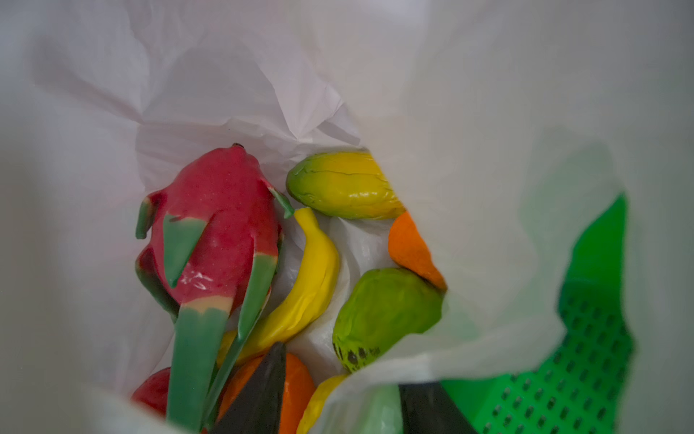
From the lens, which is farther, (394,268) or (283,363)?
(394,268)

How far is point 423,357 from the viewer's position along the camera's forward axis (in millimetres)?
89

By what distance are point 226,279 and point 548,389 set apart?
211mm

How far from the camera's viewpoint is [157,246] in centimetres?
15.6

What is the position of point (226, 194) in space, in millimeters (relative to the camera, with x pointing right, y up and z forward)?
(-81, 14, 171)

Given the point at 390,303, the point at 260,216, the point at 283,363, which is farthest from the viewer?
the point at 260,216

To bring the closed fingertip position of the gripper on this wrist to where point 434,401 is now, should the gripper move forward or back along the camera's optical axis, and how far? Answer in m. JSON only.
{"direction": "back", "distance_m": 0.030}

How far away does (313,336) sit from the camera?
0.189 meters

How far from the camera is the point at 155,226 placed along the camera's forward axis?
16.3 centimetres

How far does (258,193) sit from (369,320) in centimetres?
11.6

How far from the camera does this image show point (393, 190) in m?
0.173

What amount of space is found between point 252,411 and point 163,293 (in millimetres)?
154

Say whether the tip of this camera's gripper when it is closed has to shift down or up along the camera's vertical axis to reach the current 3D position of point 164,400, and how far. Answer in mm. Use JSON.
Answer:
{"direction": "down", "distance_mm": 66}

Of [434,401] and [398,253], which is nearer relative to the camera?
[434,401]

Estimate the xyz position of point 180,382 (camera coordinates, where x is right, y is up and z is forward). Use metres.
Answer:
(-0.099, -0.096, 0.149)

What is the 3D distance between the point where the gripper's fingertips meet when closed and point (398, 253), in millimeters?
82

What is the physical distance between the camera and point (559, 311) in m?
0.153

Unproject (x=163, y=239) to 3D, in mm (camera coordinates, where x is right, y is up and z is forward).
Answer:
(-113, -14, 153)

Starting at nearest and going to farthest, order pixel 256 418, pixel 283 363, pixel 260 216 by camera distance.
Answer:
pixel 256 418
pixel 283 363
pixel 260 216

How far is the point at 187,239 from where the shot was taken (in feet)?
0.503

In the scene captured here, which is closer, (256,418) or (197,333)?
(256,418)

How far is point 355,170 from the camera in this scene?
0.582 feet

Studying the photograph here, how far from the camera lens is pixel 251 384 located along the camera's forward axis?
2.78 inches

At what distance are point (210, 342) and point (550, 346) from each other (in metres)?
0.212

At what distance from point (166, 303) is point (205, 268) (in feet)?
0.156

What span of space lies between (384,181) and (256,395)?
0.451 feet

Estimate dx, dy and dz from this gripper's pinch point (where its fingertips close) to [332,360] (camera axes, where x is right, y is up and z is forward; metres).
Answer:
(-0.006, -0.051, 0.088)
